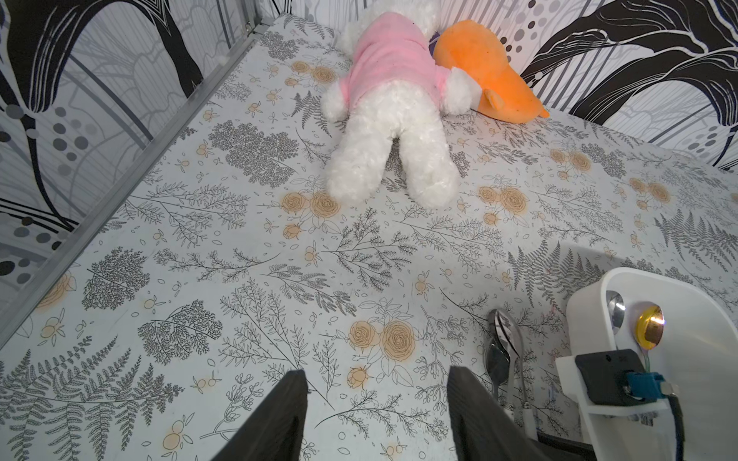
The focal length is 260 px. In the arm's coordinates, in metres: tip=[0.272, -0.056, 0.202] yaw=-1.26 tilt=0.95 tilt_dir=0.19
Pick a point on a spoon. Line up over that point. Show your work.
Spoon: at (616, 306)
Where the gripper would land: (344, 376)
Gap right in the picture ≈ 0.328 m
Gap up in the picture ≈ 0.068 m
Picture right, in the arm's axes = (cos(yaw), sin(yaw)) = (cos(-1.26), sin(-1.26)) = (0.306, -0.952)
Picture up, in the arm's axes = (-sin(yaw), cos(yaw)) = (0.952, 0.306)
Move = gap right × picture right + gap up × picture up = 0.328 × (0.306, -0.952) + 0.068 × (0.952, 0.306) = (0.165, -0.291) m
New position = tip + move = (0.272, -0.056) + (0.165, -0.291) = (0.437, -0.347) m
Distance to move = √(0.165² + (-0.291)²) = 0.335 m
Lined up already (within 0.02 m)? 0.335 ≥ 0.02, so no
